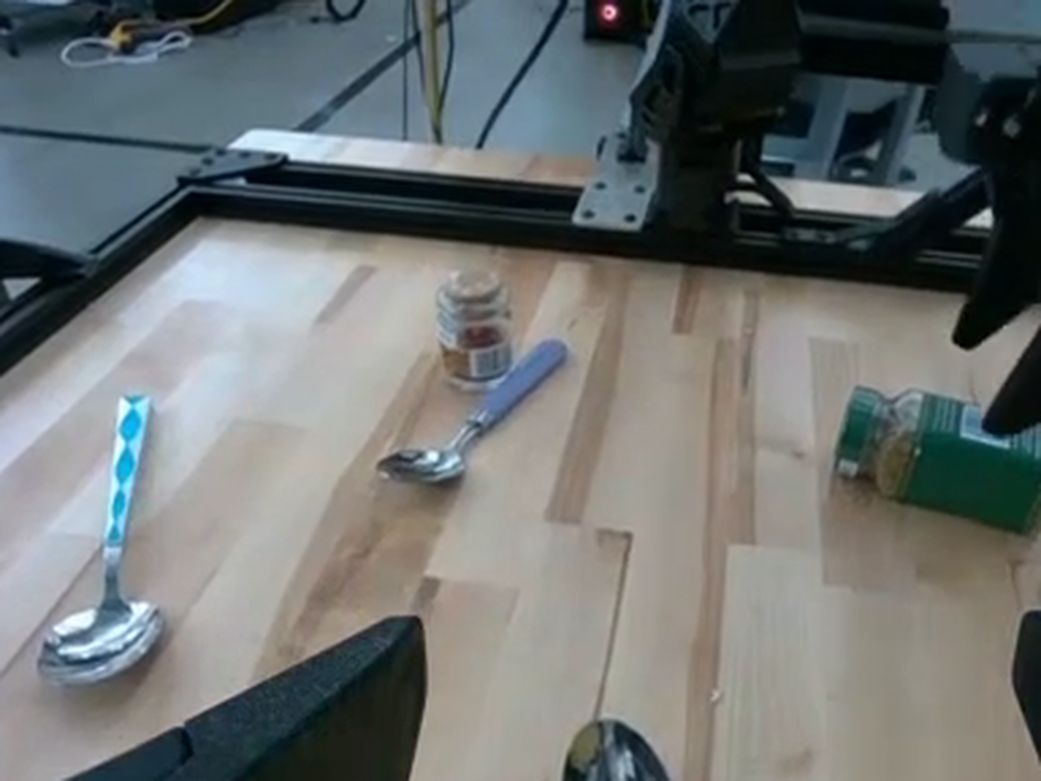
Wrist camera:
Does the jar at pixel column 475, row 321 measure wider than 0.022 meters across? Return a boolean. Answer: True
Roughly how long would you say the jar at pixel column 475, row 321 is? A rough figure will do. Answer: 0.06 meters.
